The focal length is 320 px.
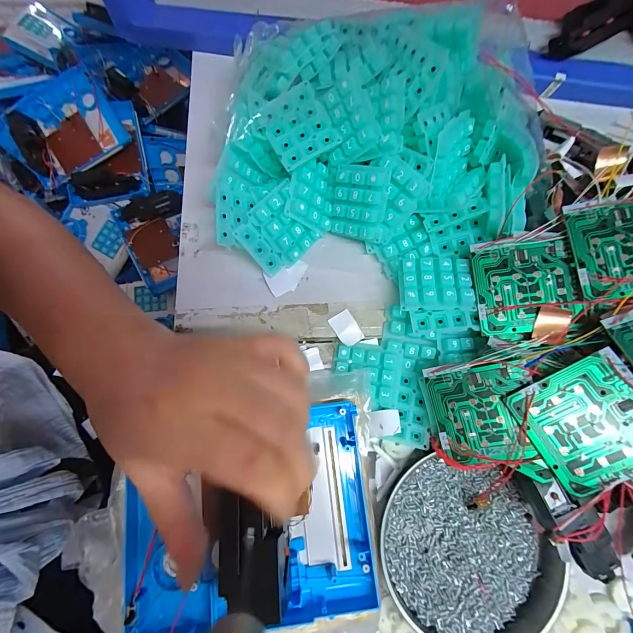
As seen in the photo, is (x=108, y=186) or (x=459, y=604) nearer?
(x=459, y=604)

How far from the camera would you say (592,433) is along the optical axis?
0.686ft

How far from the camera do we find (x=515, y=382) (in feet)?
0.763

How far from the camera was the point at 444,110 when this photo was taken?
266 mm

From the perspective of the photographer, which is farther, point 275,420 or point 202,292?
point 202,292

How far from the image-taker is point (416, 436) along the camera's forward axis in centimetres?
25.8

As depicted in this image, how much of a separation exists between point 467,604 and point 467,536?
0.043 meters

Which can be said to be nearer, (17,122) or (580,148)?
(580,148)

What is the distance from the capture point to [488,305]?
251 mm

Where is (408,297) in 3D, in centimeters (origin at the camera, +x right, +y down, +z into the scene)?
(7.4, -1.5, 25.6)

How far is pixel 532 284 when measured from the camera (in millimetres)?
246

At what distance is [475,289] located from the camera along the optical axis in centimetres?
25.3

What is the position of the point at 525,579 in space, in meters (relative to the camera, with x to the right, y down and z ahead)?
(0.161, 0.202, 0.245)

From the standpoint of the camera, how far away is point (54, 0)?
2.245 feet

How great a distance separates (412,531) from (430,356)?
140mm

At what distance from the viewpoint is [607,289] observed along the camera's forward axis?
0.227 metres

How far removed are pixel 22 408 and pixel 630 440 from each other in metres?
0.472

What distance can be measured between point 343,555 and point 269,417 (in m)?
0.152

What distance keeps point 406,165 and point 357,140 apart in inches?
1.76

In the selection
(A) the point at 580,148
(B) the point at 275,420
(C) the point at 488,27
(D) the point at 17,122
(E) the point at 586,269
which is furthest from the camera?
(D) the point at 17,122

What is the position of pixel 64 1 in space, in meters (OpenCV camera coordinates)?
(-0.532, -0.666, 0.673)

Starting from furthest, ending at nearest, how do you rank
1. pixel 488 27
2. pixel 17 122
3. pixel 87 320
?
pixel 17 122 > pixel 488 27 > pixel 87 320

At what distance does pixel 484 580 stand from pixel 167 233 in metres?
0.599
